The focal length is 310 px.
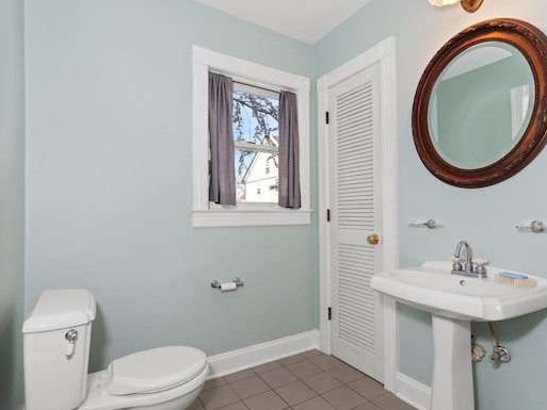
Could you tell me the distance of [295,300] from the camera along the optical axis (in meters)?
2.56

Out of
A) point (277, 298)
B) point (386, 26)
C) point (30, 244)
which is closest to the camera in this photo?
point (30, 244)

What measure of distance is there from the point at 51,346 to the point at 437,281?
1.71 metres

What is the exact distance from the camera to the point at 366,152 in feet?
7.08

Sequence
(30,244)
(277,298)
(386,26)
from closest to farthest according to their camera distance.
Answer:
(30,244), (386,26), (277,298)

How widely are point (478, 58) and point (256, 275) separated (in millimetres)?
1933

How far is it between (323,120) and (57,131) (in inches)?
70.3

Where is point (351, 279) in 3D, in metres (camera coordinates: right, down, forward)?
(0.59, 0.56, 2.29)

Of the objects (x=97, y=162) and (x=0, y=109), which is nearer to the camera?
(x=0, y=109)

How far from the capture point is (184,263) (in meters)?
2.12

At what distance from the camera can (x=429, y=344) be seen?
5.78ft

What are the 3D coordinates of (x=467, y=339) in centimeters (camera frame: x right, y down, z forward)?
(86, 60, 133)

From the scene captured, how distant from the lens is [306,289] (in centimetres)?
262

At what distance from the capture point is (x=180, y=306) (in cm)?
210

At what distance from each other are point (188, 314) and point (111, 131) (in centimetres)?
127

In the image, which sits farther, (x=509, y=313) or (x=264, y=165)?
(x=264, y=165)

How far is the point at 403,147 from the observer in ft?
6.23

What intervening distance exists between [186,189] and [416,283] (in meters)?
1.53

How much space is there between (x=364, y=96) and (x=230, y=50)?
1032mm

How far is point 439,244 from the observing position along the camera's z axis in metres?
1.69

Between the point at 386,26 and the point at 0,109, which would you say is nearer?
the point at 0,109

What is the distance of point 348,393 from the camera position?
193 cm

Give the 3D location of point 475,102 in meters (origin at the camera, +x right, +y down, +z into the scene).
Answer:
(1.04, -0.53, 1.55)
